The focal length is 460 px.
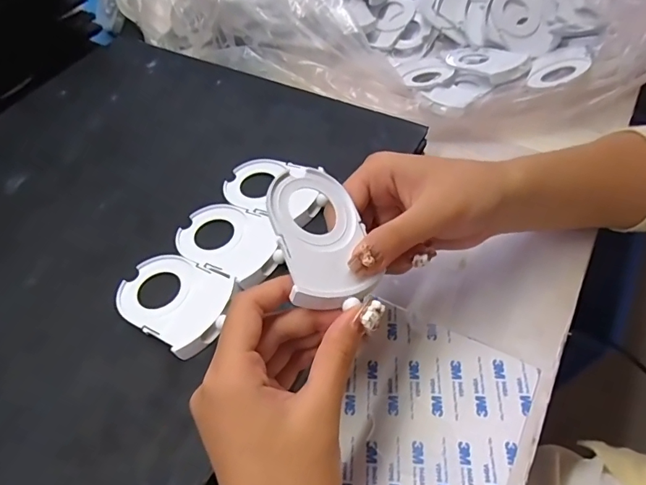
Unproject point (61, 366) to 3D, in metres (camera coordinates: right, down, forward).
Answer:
(-0.156, 0.074, 0.272)

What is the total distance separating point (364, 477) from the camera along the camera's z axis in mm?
267

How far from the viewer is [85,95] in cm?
44.3

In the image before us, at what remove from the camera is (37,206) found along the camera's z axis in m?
0.358

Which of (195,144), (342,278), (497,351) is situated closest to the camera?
(342,278)

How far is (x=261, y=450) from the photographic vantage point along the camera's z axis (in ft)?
0.627

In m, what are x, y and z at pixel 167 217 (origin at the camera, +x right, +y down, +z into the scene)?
(-0.116, -0.019, 0.340)

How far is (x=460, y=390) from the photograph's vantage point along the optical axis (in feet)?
0.967

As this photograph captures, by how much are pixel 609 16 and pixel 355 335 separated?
0.452 meters

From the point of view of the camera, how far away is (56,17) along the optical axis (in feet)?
1.583

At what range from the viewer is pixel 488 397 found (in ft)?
0.953

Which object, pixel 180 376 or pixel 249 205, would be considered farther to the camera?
pixel 249 205

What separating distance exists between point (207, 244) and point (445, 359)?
182 mm

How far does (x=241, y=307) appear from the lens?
0.219 meters

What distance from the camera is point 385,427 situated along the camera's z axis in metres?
0.283

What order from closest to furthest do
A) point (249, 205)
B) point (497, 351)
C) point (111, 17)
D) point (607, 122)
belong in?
point (497, 351) → point (249, 205) → point (607, 122) → point (111, 17)

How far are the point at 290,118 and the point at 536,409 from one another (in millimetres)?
293

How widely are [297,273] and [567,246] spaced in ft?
0.772

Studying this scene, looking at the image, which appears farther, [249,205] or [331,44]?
[331,44]

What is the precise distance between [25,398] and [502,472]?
27.9cm

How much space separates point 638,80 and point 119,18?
0.562 m

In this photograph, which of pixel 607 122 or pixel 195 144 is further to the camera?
pixel 607 122

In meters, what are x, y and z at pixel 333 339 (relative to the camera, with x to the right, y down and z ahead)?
(0.005, 0.047, 0.221)
